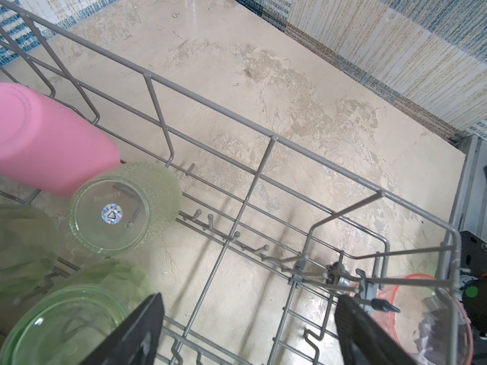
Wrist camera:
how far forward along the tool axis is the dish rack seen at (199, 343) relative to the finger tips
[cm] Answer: 8.5 cm along the approach axis.
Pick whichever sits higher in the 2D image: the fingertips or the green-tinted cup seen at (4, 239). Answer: The green-tinted cup seen at (4, 239) is higher in the 2D image.
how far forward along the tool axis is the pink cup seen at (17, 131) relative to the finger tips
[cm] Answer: 9.5 cm along the approach axis.
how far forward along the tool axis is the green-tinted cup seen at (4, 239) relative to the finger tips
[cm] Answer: 7.2 cm along the approach axis.
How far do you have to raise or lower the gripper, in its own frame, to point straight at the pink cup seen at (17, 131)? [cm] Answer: For the arm to point straight at the pink cup seen at (17, 131), its up/down shift in the end effector's frame is 4.8 cm up.
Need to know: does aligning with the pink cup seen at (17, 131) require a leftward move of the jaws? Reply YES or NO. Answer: YES
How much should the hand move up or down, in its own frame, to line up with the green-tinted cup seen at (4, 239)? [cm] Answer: Move 2.5 cm down.
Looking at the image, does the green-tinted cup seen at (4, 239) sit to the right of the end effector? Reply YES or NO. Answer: NO
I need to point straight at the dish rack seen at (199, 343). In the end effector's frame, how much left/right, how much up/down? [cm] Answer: The gripper should go 5.4 cm left and 17.8 cm down.
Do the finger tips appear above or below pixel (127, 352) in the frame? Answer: In the frame, the finger tips are above pixel (127, 352).
